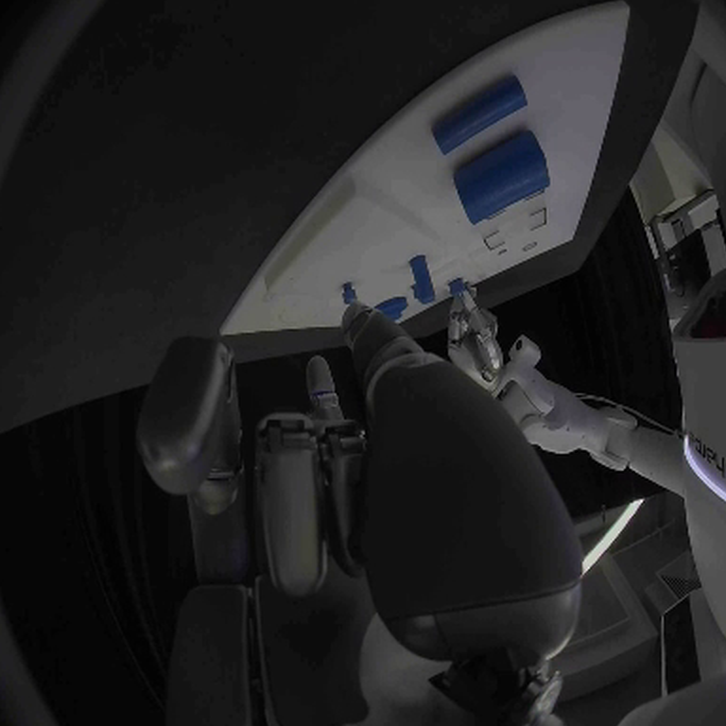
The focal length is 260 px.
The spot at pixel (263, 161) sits twelve centimetres from the camera.
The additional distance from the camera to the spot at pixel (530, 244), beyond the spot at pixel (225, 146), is twenty centimetres.
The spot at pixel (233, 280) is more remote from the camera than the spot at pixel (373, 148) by nine centimetres.
